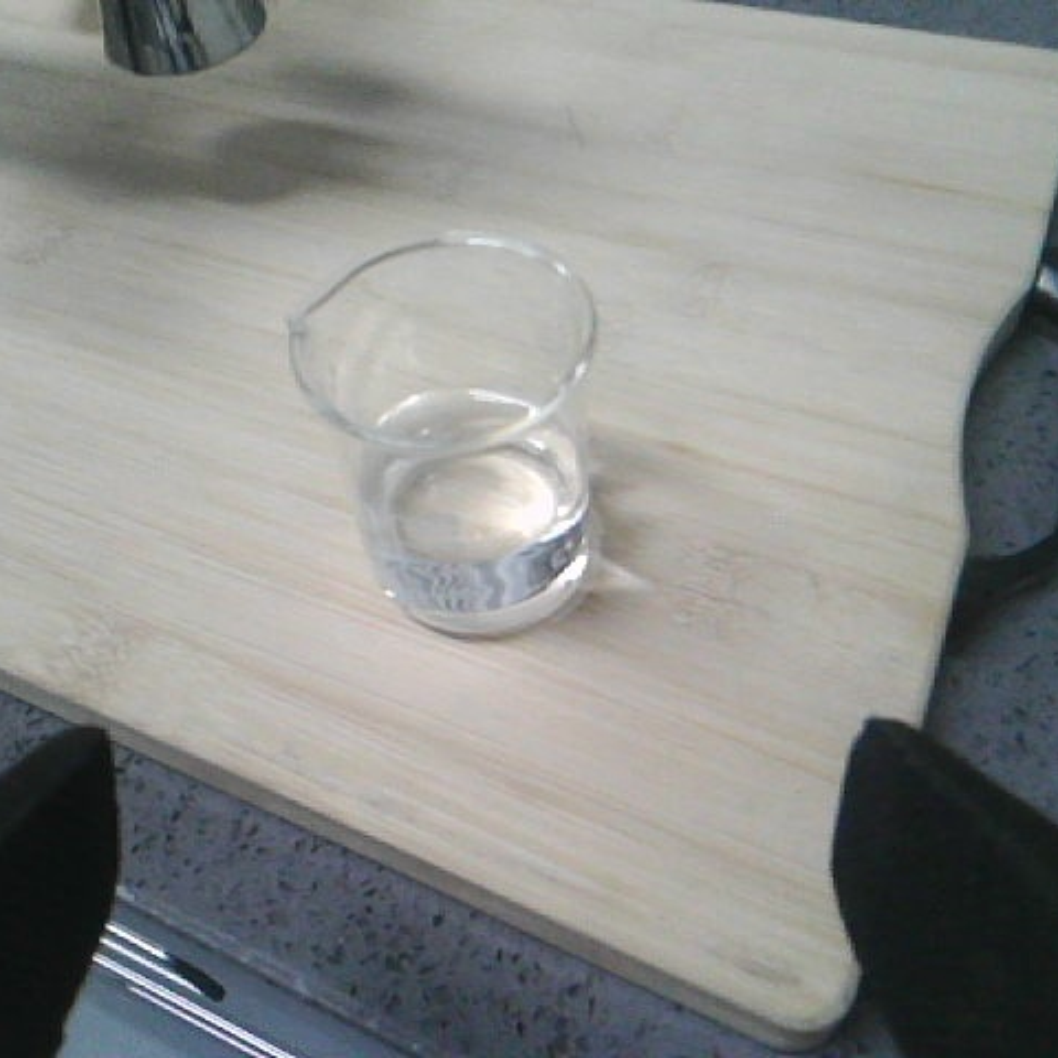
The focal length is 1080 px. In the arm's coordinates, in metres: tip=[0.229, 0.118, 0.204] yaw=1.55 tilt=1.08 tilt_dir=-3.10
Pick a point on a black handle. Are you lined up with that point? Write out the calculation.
Black handle: at (1052, 439)
Going straight down, the gripper lands at: (568, 1021)
Error right in the picture ≈ 0.118 m
Error up in the picture ≈ 0.115 m
Picture right, in the arm's axes = (cos(yaw), sin(yaw)) = (cos(1.55), sin(1.55)) = (0.021, 1.000)
Picture up, in the arm's axes = (-sin(yaw), cos(yaw)) = (-1.000, 0.021)
Move = error right × picture right + error up × picture up = 0.118 × (0.021, 1.000) + 0.115 × (-1.000, 0.021) = (-0.113, 0.120) m
Target = tip + move = (0.229, 0.118) + (-0.113, 0.120) = (0.116, 0.238) m
Length of the move = √((-0.113)² + 0.120²) = 0.165 m
Lined up (within 0.02 m)? 0.165 ≥ 0.02, so no
